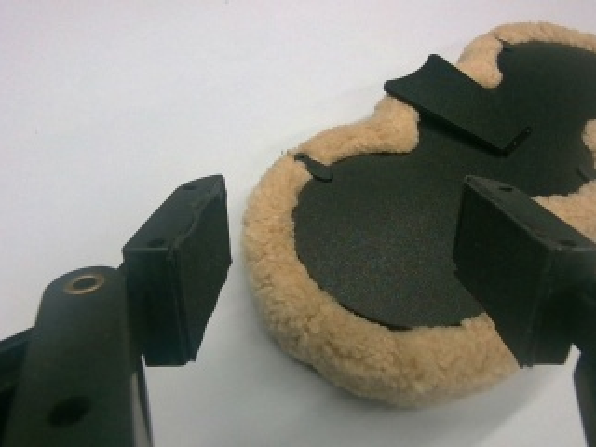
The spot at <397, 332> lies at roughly 14.8 centimetres from the camera.
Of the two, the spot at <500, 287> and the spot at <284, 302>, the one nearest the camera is the spot at <500, 287>.
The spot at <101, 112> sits 25.8 centimetres from the camera.
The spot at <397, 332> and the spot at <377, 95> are 18.6 centimetres apart.
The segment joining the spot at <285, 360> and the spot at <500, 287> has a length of 9.9 centimetres.
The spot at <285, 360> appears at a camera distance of 16.3 centimetres.
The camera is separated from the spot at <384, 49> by 32.5 centimetres.
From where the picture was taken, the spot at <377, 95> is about 28.0 centimetres away.
